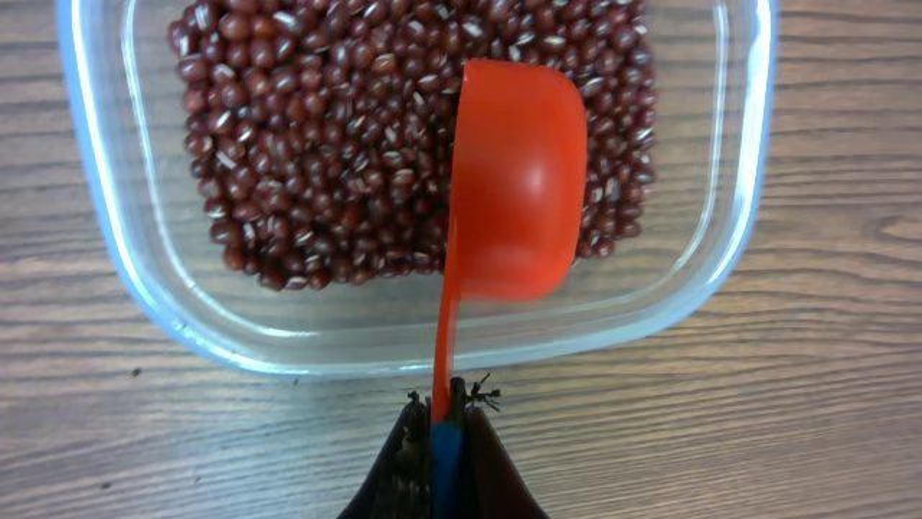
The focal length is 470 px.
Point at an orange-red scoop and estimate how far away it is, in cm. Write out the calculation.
Location: (520, 130)
Opposite edges: (450, 239), (572, 250)
Apparent size = √((572 − 450)² + (250 − 239)²) = 122 px
Actual size ≈ 2.9 cm
Distance = focal length × actual size ÷ apparent size = 470 × 2.9 ÷ 122 = 11.2 cm
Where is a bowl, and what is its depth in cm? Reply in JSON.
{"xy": [343, 330], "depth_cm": 18.7}
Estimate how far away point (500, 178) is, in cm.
10.6
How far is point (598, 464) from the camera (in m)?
0.224
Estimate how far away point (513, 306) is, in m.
0.197
